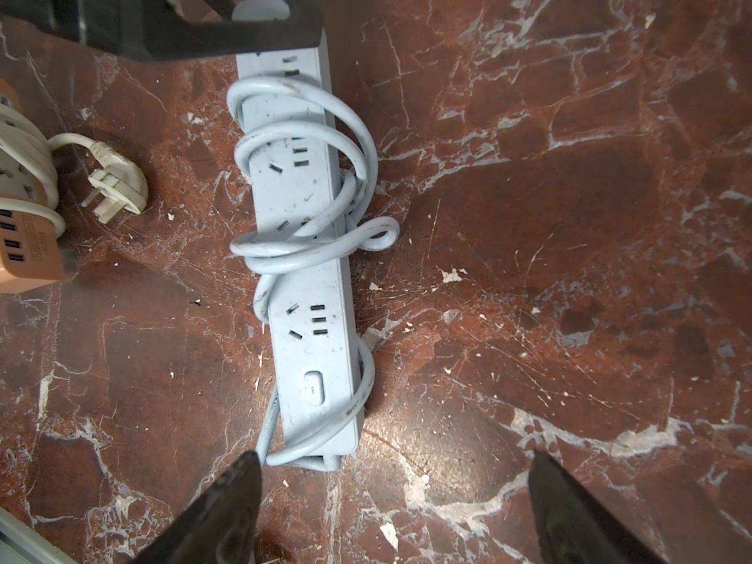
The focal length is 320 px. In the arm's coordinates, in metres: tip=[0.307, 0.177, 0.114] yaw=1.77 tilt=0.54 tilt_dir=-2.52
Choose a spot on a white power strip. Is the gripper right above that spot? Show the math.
White power strip: pixel (288, 165)
Spot straight below the gripper: (435, 374)
Error right in the picture: about -0.071 m
Error up in the picture: about 0.109 m
Picture right, in the arm's axes = (cos(yaw), sin(yaw)) = (cos(1.77), sin(1.77)) = (-0.198, 0.980)
Picture up, in the arm's axes = (-sin(yaw), cos(yaw)) = (-0.980, -0.198)
Move = error right * picture right + error up * picture up = -0.071 * (-0.198, 0.980) + 0.109 * (-0.980, -0.198) = (-0.093, -0.091) m
Target = tip + move = (0.307, 0.177) + (-0.093, -0.091) = (0.214, 0.086) m
Length of the move = sqrt((-0.093)^2 + (-0.091)^2) = 0.130 m
Lined up (within 0.02 m)? 0.130 >= 0.02, so no
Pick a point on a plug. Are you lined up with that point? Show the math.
Plug: pixel (119, 181)
Spot straight below the gripper: (435, 374)
Error right in the picture: about -0.234 m
Error up in the picture: about 0.125 m
Picture right, in the arm's axes = (cos(yaw), sin(yaw)) = (cos(1.77), sin(1.77)) = (-0.198, 0.980)
Picture up, in the arm's axes = (-sin(yaw), cos(yaw)) = (-0.980, -0.198)
Move = error right * picture right + error up * picture up = -0.234 * (-0.198, 0.980) + 0.125 * (-0.980, -0.198) = (-0.076, -0.254) m
Target = tip + move = (0.307, 0.177) + (-0.076, -0.254) = (0.231, -0.077) m
Length of the move = sqrt((-0.076)^2 + (-0.254)^2) = 0.265 m
Lined up (within 0.02 m)? 0.265 >= 0.02, so no
